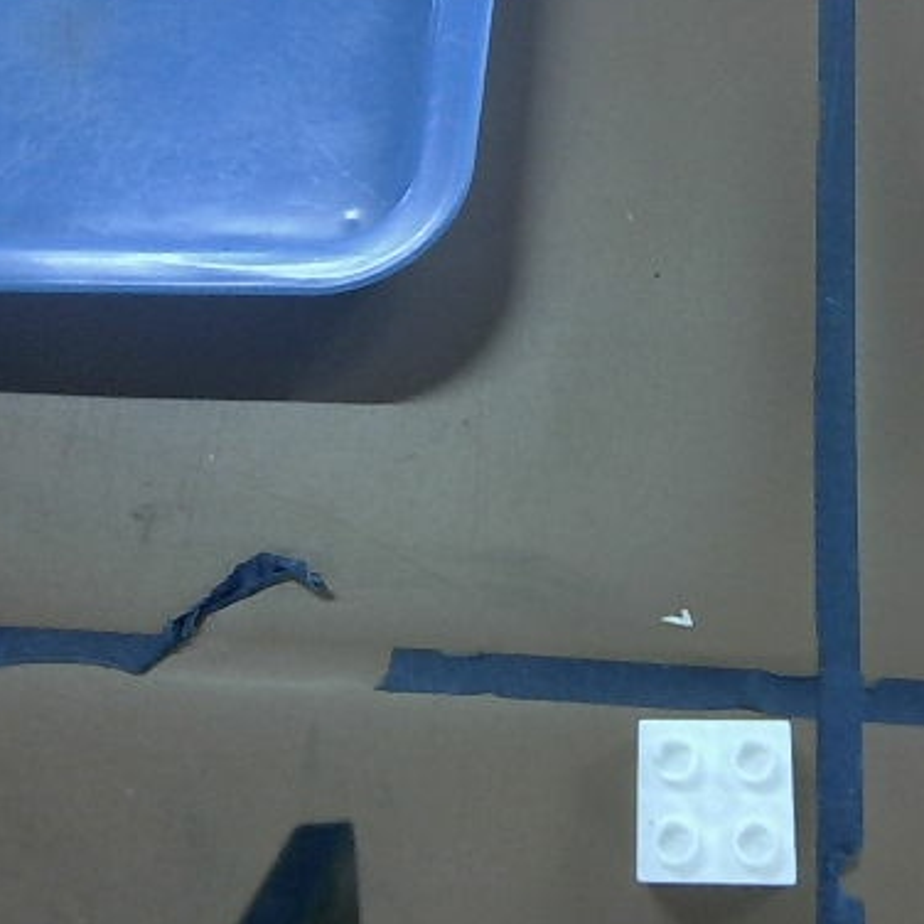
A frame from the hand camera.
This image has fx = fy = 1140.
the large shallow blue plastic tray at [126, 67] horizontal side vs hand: left
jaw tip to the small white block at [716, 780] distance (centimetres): 7.2
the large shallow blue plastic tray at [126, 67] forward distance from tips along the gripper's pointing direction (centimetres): 19.1
